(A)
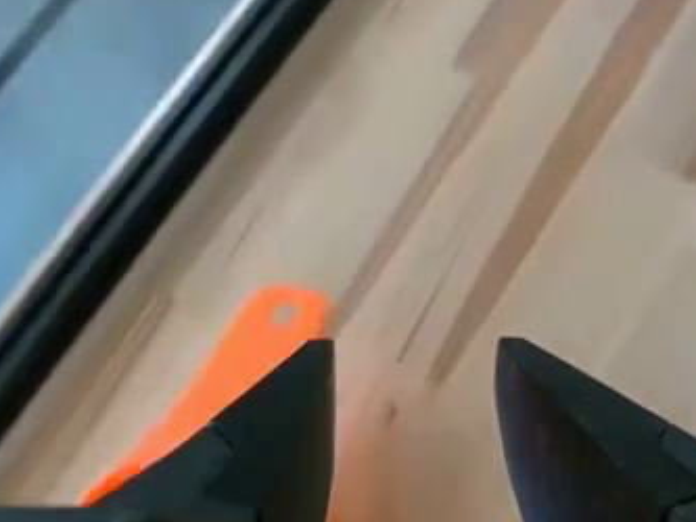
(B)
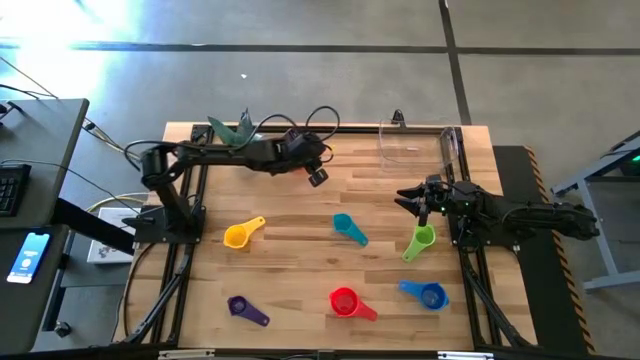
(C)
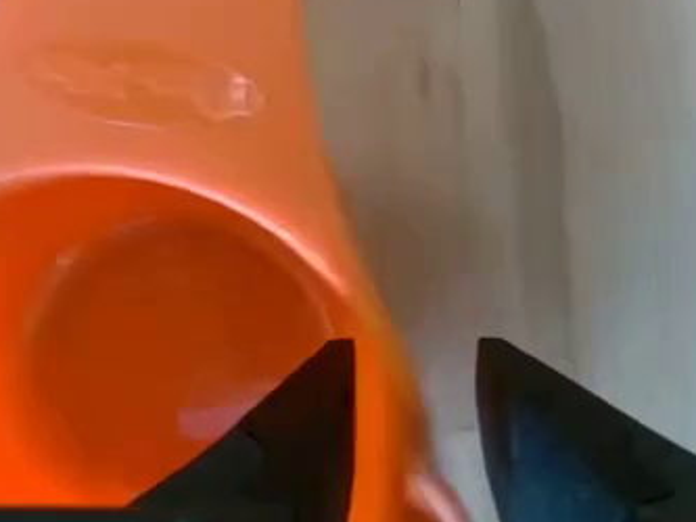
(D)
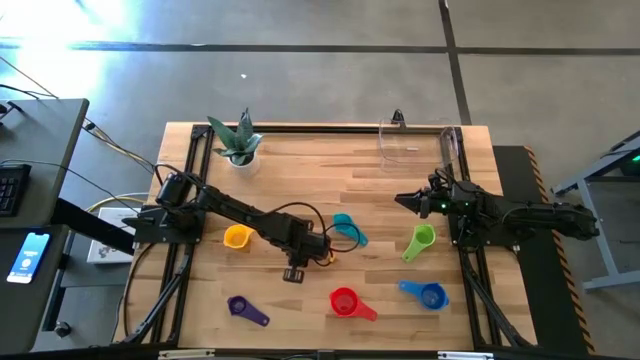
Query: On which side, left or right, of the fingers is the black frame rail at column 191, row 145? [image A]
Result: left
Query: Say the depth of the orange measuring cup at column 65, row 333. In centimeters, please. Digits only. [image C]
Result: 12.9
